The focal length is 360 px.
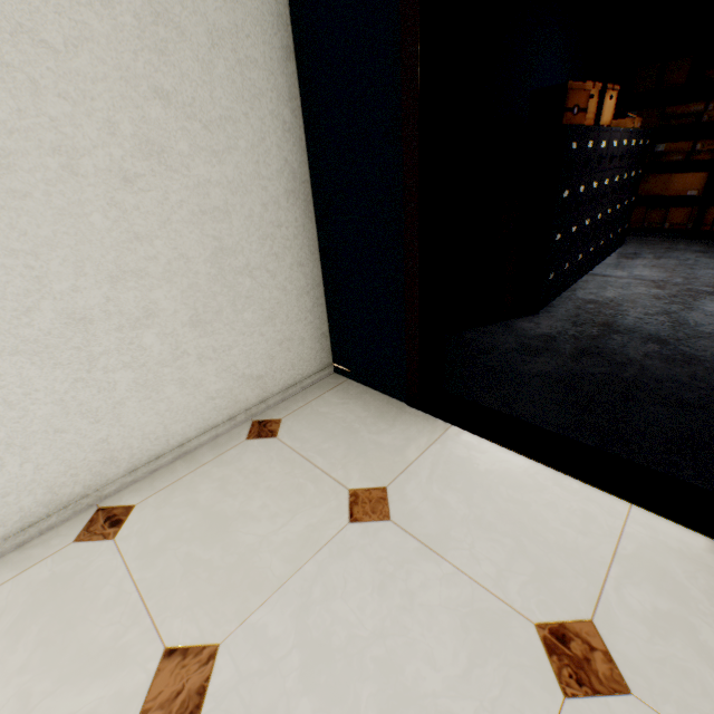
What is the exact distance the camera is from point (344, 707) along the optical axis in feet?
2.90

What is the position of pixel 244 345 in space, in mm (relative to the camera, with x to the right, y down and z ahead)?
(-581, -61, 1850)

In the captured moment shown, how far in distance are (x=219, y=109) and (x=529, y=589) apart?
208cm

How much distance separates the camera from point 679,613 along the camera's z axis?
1008 mm

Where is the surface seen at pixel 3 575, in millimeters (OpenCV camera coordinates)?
(-1256, 776, 1270)

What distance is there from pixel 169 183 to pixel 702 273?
15.5ft

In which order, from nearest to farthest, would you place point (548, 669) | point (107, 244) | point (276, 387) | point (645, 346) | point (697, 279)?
1. point (548, 669)
2. point (107, 244)
3. point (276, 387)
4. point (645, 346)
5. point (697, 279)

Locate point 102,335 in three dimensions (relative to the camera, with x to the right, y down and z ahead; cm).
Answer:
(-99, -8, 138)

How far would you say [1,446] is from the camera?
126 cm

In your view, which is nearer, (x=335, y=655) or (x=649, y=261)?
(x=335, y=655)

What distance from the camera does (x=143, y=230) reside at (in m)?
1.39

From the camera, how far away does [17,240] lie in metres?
1.15

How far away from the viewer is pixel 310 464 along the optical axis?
1.64 metres

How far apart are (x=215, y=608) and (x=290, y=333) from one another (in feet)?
4.30

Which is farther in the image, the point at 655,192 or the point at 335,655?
the point at 655,192

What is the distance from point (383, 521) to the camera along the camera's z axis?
1.34 m

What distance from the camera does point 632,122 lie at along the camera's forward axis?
3.88m

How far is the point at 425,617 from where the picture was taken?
41.2 inches

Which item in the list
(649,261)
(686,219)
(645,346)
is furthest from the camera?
(686,219)

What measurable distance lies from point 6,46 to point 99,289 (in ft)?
2.34

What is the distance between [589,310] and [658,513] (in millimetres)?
2108

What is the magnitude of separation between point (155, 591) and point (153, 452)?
25.5 inches

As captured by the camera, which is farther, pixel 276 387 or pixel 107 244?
pixel 276 387
